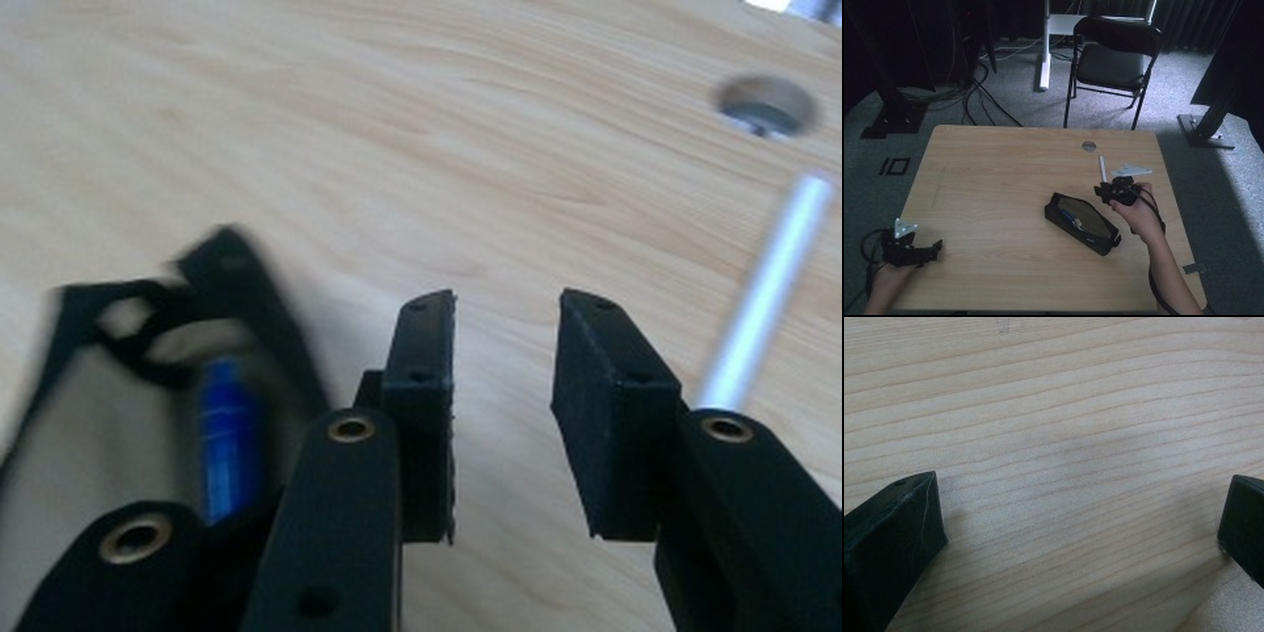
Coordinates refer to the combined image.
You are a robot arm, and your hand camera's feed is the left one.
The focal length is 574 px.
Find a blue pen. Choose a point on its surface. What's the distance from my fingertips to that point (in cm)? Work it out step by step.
Where the fingertips would meet: pixel (494, 349), depth ≈ 11.2 cm
Blue pen: pixel (219, 428), depth ≈ 18.6 cm
Forward = object depth - fingertip depth = 18.6 - 11.2 = 7.4 cm
Right of the fingertips ≈ -8.4 cm
Down from the fingertips ≈ 3.0 cm
Straight-line distance = sqrt(forward^2 + right^2 + down^2) = sqrt(7.4^2 + (-8.4)^2 + 3.0^2) = 11.6 cm
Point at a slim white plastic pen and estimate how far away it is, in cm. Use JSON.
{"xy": [766, 287], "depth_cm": 21.9}
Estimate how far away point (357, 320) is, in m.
0.24
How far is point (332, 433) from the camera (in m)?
0.07
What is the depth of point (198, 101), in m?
0.32
